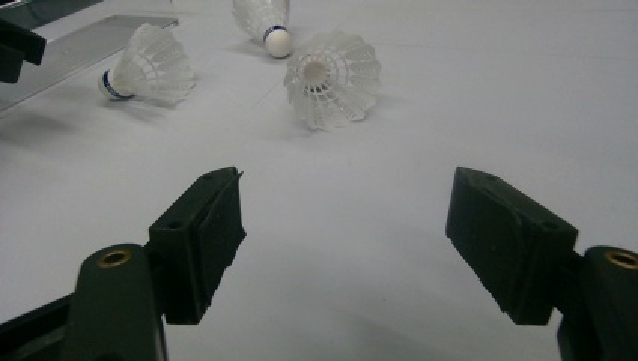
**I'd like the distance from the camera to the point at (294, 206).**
about 178 millimetres

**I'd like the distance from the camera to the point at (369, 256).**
about 150 millimetres

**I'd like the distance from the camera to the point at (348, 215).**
about 169 millimetres

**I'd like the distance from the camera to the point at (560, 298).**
about 67 millimetres

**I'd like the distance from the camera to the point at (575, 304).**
about 63 millimetres

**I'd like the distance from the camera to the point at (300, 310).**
about 135 millimetres

